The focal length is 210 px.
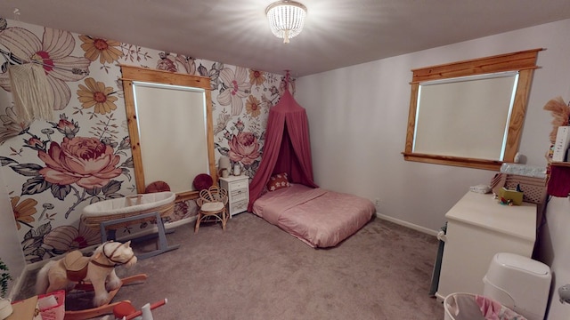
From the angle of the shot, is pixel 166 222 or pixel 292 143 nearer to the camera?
pixel 166 222

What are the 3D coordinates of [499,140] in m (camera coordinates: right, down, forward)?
(2.30, -0.22, 2.26)

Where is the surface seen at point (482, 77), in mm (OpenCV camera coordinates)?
(2139, -893, 2283)

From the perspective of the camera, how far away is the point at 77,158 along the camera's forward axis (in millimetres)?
2289

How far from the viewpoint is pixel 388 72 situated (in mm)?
2951

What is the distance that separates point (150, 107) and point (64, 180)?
3.89ft

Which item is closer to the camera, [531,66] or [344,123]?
[531,66]

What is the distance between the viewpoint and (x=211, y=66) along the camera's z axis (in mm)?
3135

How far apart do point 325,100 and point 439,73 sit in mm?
1677

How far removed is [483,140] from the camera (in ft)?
7.72

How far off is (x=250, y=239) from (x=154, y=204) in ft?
3.89

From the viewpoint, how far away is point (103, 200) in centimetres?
249

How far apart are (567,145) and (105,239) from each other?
3451 millimetres

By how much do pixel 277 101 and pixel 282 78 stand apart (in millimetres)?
455

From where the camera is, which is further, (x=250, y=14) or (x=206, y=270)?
(x=206, y=270)

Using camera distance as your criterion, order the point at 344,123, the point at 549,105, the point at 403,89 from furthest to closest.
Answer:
the point at 344,123, the point at 403,89, the point at 549,105

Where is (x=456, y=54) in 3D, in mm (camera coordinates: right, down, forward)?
(1956, -1204, 2402)

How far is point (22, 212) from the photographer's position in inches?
81.7

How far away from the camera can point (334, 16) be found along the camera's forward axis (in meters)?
1.78

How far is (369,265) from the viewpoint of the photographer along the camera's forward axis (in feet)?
7.20

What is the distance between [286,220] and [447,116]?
239cm

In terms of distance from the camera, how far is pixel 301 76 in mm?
4062

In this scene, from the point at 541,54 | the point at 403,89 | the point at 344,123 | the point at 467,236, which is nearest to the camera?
the point at 467,236
